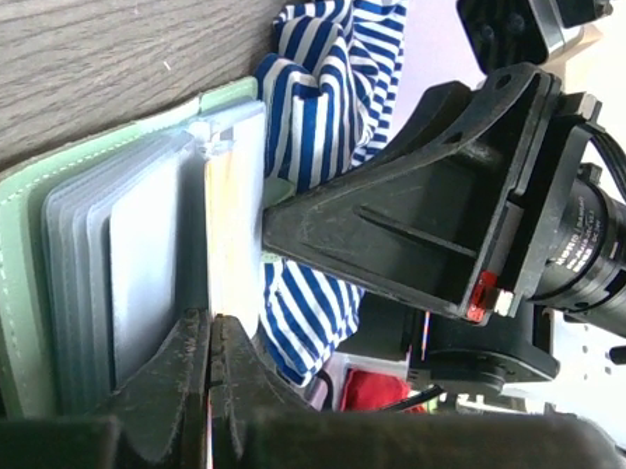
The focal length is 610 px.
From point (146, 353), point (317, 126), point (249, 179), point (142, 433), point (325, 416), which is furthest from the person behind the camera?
point (317, 126)

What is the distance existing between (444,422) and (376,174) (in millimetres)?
194

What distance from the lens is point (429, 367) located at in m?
0.39

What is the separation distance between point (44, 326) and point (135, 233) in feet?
0.08

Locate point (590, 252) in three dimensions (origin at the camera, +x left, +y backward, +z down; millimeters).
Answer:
(-110, -264, 8)

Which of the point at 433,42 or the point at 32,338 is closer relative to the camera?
the point at 32,338

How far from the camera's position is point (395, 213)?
23.0cm

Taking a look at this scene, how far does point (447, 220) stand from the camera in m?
0.24

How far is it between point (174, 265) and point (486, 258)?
5.47 inches

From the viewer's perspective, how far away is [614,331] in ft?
0.99

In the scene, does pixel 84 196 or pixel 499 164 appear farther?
pixel 499 164

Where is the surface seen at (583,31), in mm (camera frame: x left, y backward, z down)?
(-112, -277, -85)

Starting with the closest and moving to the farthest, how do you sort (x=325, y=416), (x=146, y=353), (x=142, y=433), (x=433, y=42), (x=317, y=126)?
1. (x=325, y=416)
2. (x=142, y=433)
3. (x=146, y=353)
4. (x=317, y=126)
5. (x=433, y=42)

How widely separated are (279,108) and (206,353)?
13.3 cm

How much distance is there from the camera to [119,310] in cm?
10.9

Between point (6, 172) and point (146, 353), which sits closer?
point (6, 172)

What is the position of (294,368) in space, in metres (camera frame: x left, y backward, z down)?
(0.009, -0.281, 0.062)

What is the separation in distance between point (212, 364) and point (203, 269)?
0.05 metres

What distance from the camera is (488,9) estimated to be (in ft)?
0.95

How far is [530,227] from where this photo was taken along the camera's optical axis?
242 mm

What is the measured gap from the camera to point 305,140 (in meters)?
0.23

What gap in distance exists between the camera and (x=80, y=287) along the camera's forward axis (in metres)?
0.10

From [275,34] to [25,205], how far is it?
181 mm
